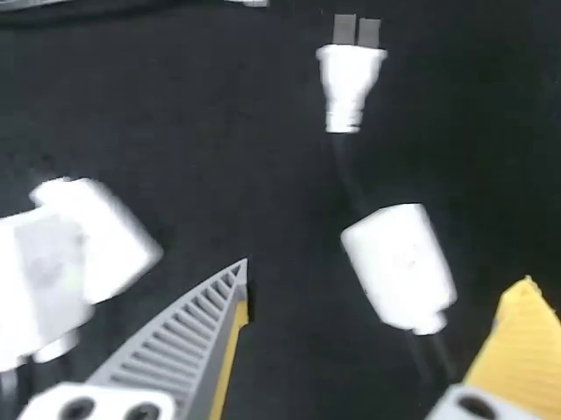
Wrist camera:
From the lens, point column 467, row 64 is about 7.6 inches away.
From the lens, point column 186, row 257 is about 7.4 inches away.
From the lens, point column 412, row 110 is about 7.6 inches away.
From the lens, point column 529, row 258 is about 7.7 inches away.
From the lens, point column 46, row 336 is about 6.5 inches away.
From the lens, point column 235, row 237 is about 7.4 inches away.
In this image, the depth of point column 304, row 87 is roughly 7.5 inches.
